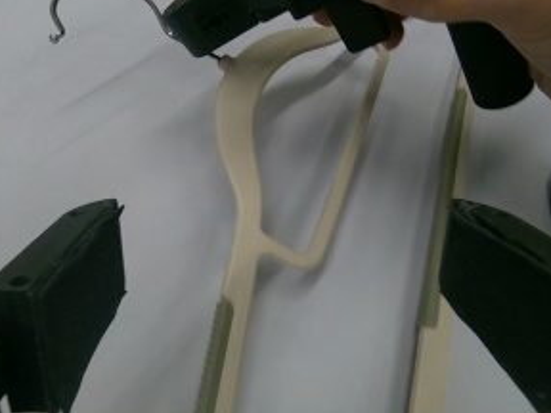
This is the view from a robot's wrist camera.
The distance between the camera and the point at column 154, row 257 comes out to 166 mm.
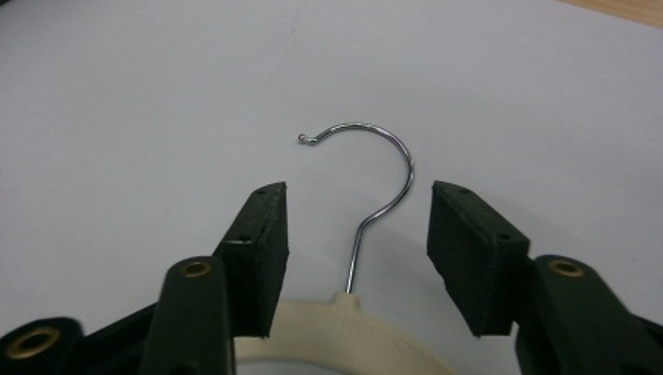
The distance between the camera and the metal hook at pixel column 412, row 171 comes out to 144 mm.
